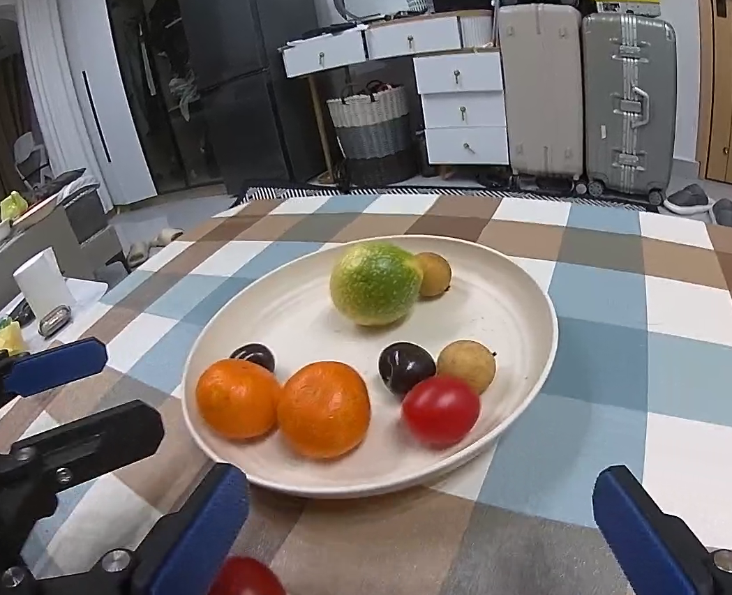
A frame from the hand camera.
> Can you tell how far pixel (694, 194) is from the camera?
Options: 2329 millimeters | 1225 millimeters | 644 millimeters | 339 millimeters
1225 millimeters
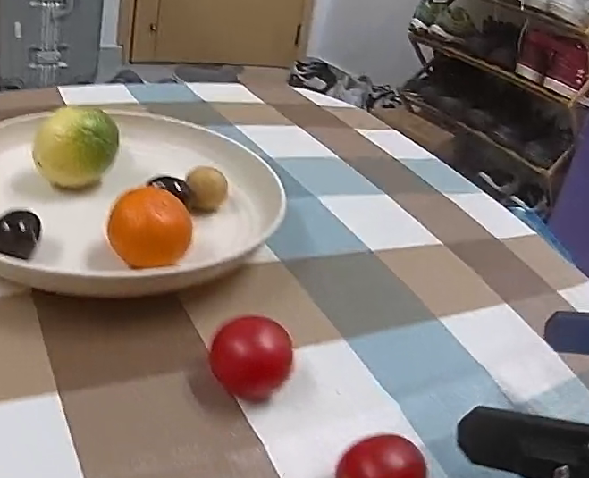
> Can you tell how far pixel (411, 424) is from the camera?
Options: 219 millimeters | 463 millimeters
219 millimeters
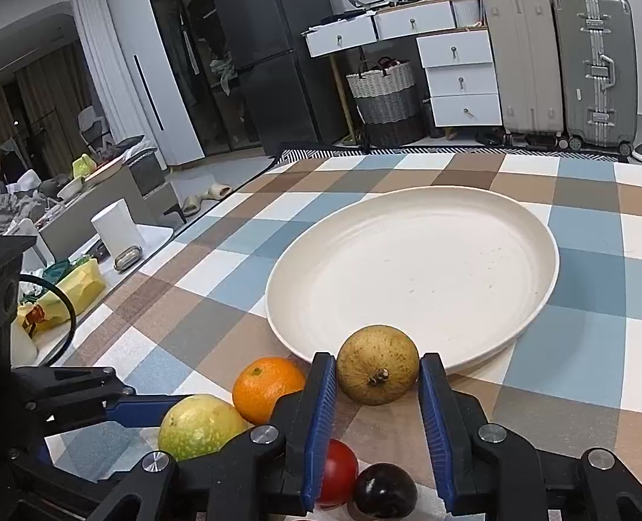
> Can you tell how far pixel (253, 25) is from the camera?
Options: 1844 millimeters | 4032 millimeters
1844 millimeters
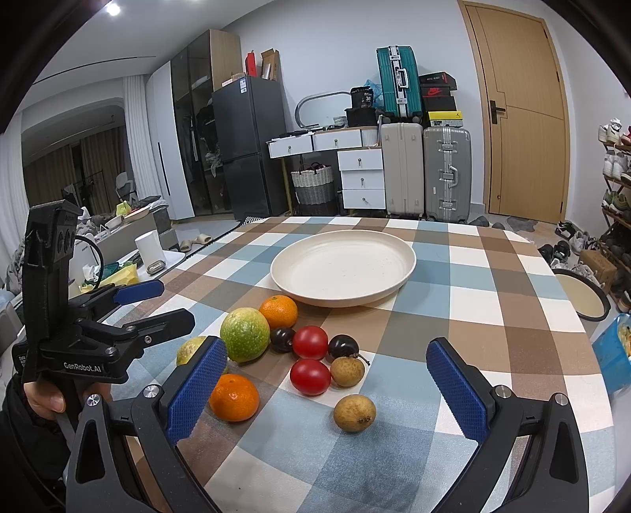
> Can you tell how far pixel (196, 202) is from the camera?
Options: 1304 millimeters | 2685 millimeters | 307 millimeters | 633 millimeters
2685 millimeters
